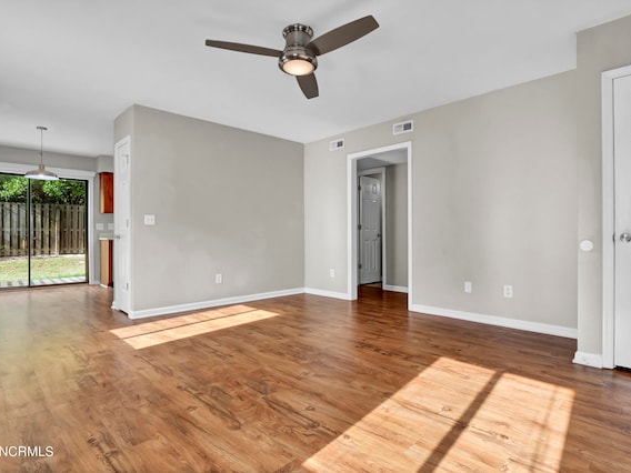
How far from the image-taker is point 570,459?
63.0 inches

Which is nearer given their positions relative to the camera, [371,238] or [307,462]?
[307,462]

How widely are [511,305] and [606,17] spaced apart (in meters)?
2.66

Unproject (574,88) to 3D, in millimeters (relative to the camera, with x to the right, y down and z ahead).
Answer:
(2270, -1299, 3139)

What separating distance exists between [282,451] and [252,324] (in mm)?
2444

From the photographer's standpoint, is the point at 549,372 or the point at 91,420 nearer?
the point at 91,420

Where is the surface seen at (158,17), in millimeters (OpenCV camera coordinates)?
(-1149, -1602, 2568)

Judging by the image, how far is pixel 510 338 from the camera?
3.48m

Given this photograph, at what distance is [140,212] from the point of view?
14.3ft

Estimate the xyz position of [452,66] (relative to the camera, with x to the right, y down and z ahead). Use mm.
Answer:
(1297, -1614, 3373)

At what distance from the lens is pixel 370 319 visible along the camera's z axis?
4316 millimetres

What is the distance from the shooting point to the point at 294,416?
198cm

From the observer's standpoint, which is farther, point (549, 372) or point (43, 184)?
point (43, 184)

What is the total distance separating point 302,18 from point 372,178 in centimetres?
500

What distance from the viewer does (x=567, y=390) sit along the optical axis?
2315 millimetres

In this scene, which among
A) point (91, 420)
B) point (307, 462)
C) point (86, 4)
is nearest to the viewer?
point (307, 462)

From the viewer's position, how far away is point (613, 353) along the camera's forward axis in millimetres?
2659

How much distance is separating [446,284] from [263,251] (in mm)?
2782

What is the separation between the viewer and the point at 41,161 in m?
6.60

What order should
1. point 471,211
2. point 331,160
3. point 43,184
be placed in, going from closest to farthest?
1. point 471,211
2. point 331,160
3. point 43,184

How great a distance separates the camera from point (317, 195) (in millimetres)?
6087

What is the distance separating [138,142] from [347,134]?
298 cm

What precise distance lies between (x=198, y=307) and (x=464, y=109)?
4246 millimetres
